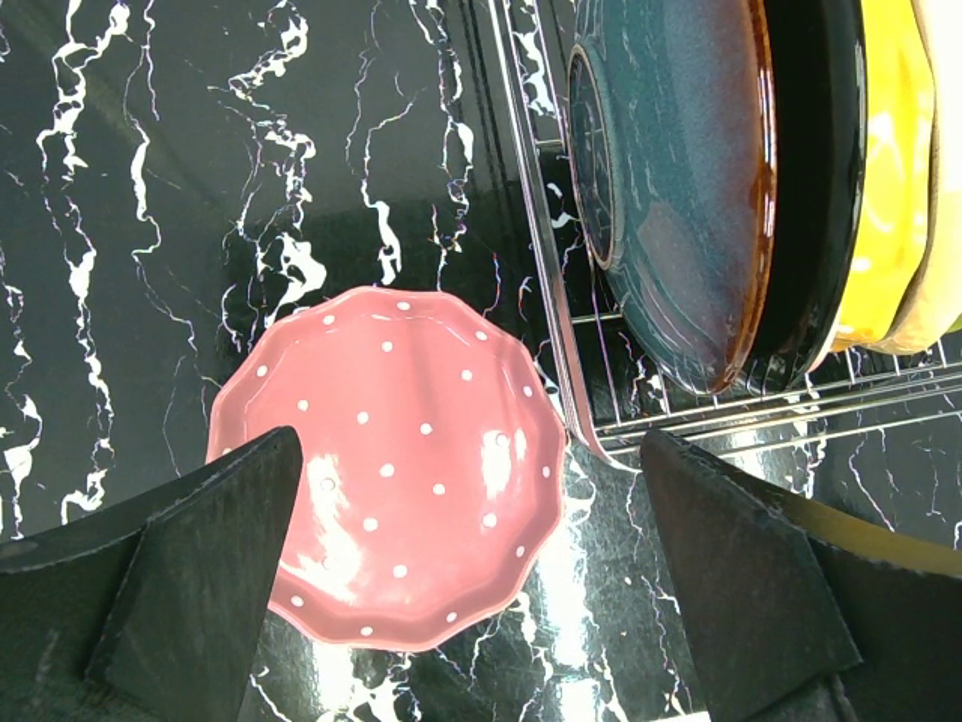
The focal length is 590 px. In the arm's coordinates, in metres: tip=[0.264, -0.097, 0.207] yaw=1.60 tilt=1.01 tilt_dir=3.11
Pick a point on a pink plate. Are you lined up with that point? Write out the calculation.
Pink plate: pixel (418, 409)
Where the gripper would land if lowered vertically: (446, 446)
Offset right in the image ~ -0.016 m
Offset up in the image ~ 0.020 m
Image right, in the arm's axes = (cos(yaw), sin(yaw)) = (cos(1.60), sin(1.60)) = (-0.029, 1.000)
Image up, in the arm's axes = (-sin(yaw), cos(yaw)) = (-1.000, -0.029)
Move = offset right * image right + offset up * image up = -0.016 * (-0.029, 1.000) + 0.020 * (-1.000, -0.029) = (-0.020, -0.017) m
Target = tip + move = (0.264, -0.097) + (-0.020, -0.017) = (0.244, -0.114) m
Length of the move = sqrt((-0.020)**2 + (-0.017)**2) = 0.026 m
Lined up (within 0.02 m)? 0.026 >= 0.02, so no
